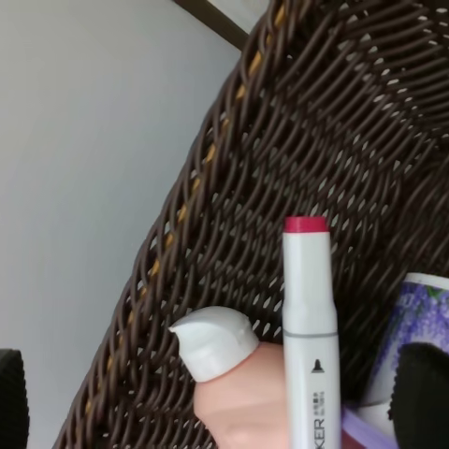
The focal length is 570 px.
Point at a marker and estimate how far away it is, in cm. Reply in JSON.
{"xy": [311, 327], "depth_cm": 19.7}
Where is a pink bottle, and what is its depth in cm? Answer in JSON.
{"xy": [237, 393], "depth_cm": 21.9}
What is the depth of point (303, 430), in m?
0.197
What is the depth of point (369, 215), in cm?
27.4
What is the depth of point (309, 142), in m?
0.245
